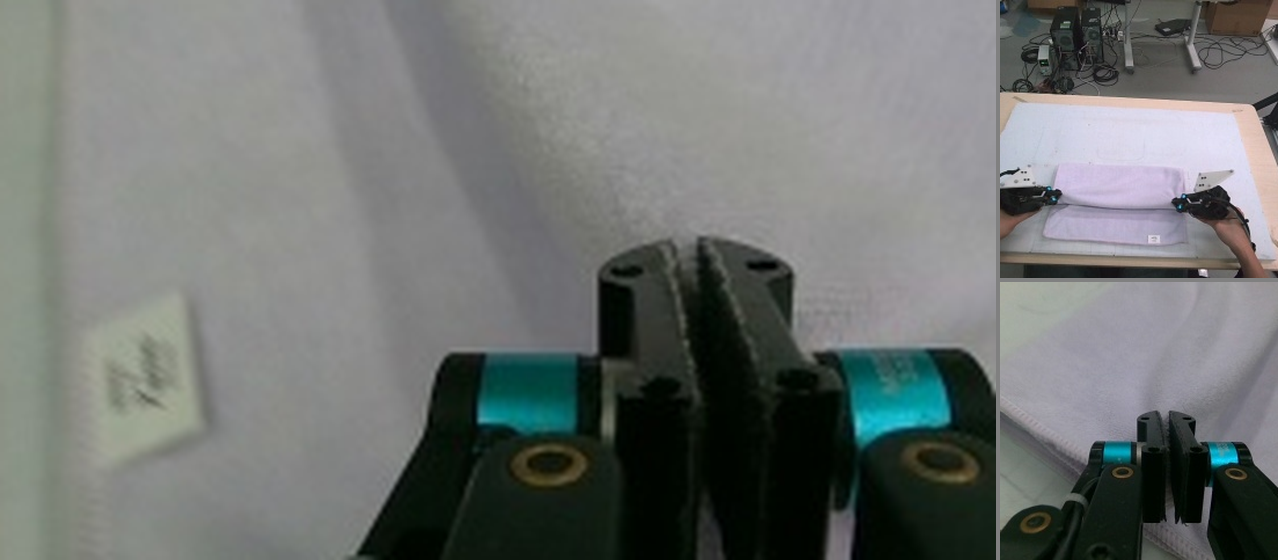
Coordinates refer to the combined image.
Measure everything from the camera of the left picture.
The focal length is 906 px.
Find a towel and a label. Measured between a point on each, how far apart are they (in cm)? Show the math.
Towel: pixel (961, 39), depth ≈ 18.5 cm
Label: pixel (147, 383), depth ≈ 16.1 cm
Offset across the image ≈ 17.0 cm
Depth offset = 18.5 − 16.1 = 2.4 cm
Straight-line distance = √(offset across the image² + depth offset²) = √(17.0² + 2.4²) = 17.2 cm
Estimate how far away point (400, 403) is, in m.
0.155
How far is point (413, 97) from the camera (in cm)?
19.3
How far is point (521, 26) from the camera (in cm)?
18.7
